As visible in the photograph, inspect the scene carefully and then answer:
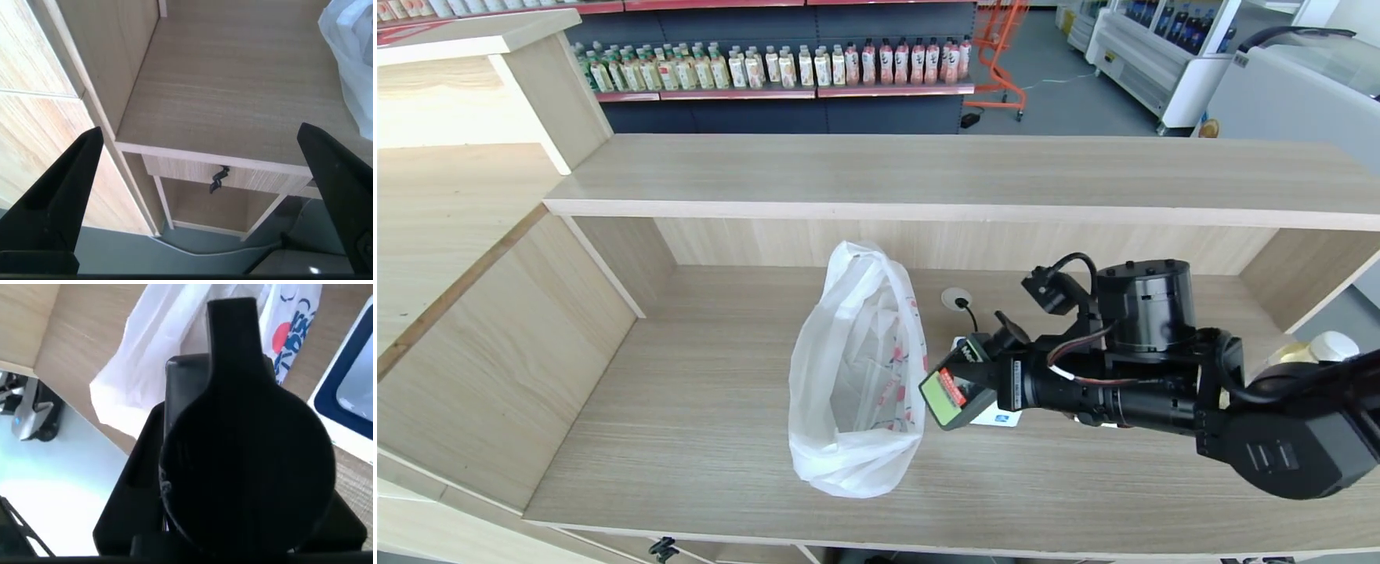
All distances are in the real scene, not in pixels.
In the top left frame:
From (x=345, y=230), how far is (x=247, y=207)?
795mm

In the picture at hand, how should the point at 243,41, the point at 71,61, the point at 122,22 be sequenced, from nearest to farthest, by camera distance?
the point at 71,61
the point at 122,22
the point at 243,41

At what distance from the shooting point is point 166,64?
17.86 inches

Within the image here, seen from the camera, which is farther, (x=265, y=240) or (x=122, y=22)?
(x=265, y=240)

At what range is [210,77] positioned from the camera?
436 mm

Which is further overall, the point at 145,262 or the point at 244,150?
the point at 145,262

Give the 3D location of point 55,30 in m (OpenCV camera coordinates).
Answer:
(-0.113, -0.095, 0.215)

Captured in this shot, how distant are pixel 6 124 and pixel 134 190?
0.876 ft

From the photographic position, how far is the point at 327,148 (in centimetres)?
10.6

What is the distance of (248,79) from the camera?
433 millimetres

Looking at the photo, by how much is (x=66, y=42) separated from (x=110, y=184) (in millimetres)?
312

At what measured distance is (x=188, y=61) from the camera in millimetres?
456

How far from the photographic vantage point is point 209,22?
0.513m

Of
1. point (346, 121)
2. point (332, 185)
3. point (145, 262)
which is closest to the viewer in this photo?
point (332, 185)

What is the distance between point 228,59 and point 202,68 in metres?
0.051

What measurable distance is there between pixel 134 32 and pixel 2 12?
22.6 centimetres

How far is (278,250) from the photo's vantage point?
88.2cm

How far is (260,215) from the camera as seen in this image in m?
0.644

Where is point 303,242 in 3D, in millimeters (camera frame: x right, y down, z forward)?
(408, 358, 900)

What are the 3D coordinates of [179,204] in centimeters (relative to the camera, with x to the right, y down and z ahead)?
(-2.3, 22.0, 86.2)

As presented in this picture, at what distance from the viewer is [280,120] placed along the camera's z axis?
39.0cm

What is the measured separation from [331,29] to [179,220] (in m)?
0.659

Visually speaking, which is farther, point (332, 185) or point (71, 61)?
point (71, 61)
